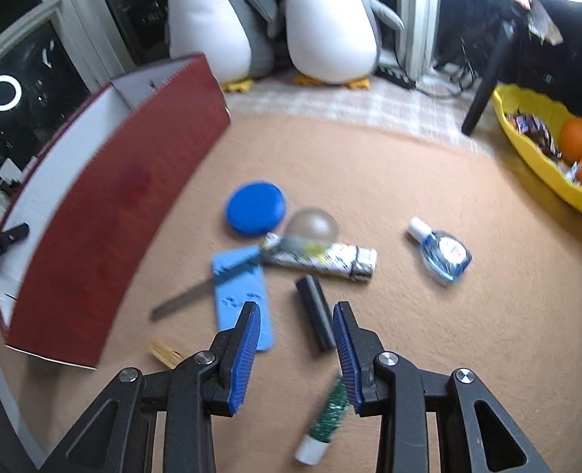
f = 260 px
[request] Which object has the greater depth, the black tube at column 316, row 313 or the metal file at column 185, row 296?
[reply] the metal file
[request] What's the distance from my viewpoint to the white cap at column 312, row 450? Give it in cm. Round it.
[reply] 11cm
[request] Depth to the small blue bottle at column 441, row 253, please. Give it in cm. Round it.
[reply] 16cm
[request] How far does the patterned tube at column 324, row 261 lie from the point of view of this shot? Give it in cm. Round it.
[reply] 18cm
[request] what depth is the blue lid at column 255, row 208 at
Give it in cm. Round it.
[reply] 21cm
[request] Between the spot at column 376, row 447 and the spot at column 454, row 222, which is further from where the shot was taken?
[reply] the spot at column 454, row 222
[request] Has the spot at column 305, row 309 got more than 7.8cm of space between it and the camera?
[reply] yes
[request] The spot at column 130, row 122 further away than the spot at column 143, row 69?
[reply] no
